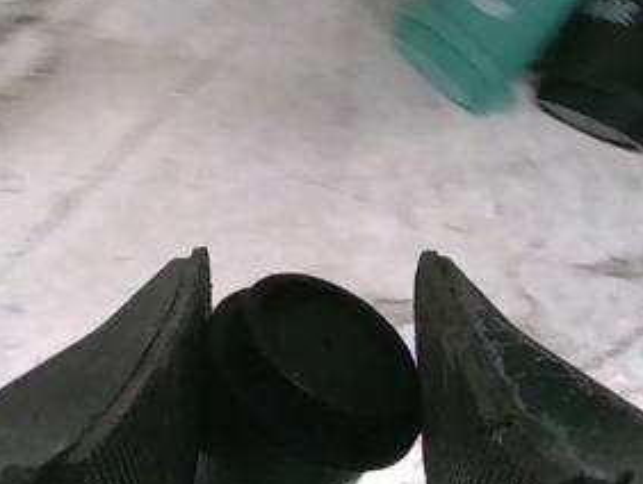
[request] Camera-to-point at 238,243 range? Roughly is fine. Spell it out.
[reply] Twenty-four centimetres.
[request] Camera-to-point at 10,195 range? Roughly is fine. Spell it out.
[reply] Twenty-four centimetres.
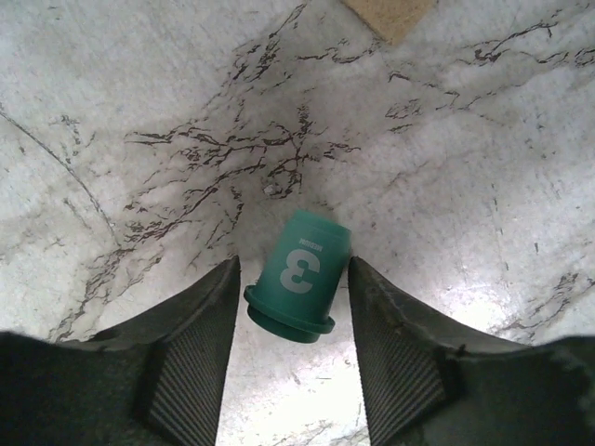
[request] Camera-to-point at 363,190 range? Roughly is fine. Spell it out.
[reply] Fifteen centimetres.
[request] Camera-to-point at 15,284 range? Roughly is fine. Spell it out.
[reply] Seventeen centimetres.
